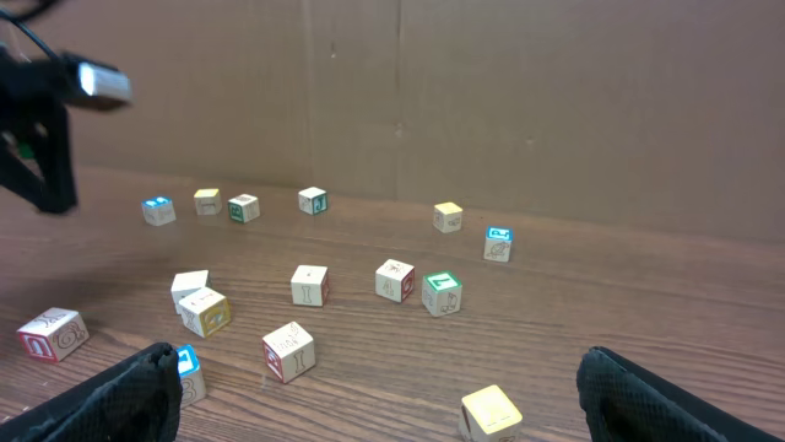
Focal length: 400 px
Operator: Right or left: which way to slide the gripper toward the yellow-rimmed cube at [488, 421]?
Robot: Right
Operator: In order to align with the white cube at [53, 333], should the arm translate left or right?
Robot: Left
Operator: Determine if the end effector, advanced 11 cm along its pointing direction, would still be short of the white cube at [53, 333]. Yes or no?
Robot: Yes
